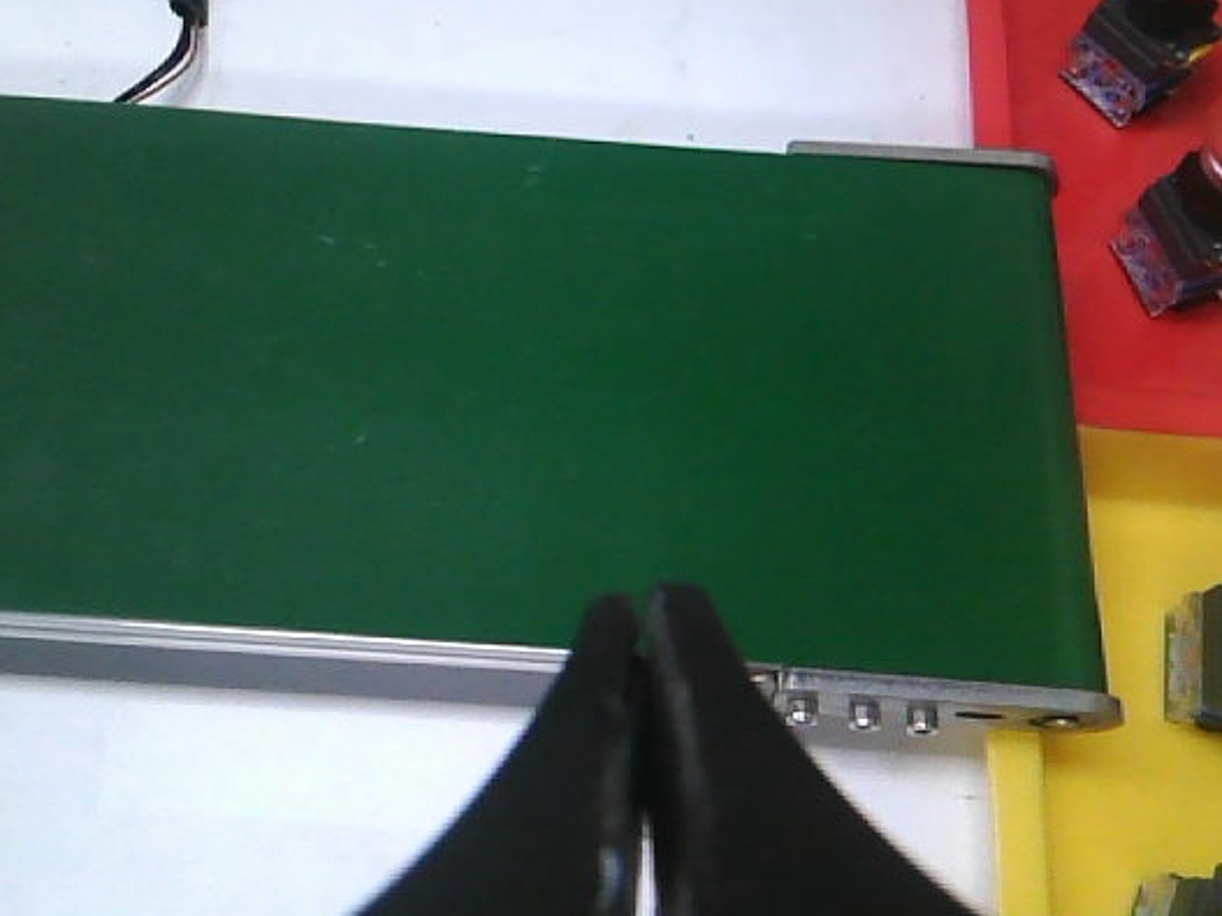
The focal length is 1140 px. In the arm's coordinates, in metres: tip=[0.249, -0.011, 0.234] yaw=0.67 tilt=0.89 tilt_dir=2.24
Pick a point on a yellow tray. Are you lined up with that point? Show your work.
Yellow tray: pixel (1142, 801)
Where the gripper would land if it went straight down: (669, 874)
Gap right in the picture: about 0.131 m
Gap up in the picture: about 0.025 m
Picture right, in the arm's axes = (cos(yaw), sin(yaw)) = (cos(0.67), sin(0.67)) = (0.784, 0.621)
Picture up, in the arm's axes = (-sin(yaw), cos(yaw)) = (-0.621, 0.784)
Move = gap right * picture right + gap up * picture up = 0.131 * (0.784, 0.621) + 0.025 * (-0.621, 0.784) = (0.087, 0.101) m
Target = tip + move = (0.249, -0.011) + (0.087, 0.101) = (0.336, 0.090) m
Length of the move = sqrt(0.087^2 + 0.101^2) = 0.133 m
Lined up (within 0.02 m)? 0.133 >= 0.02, so no
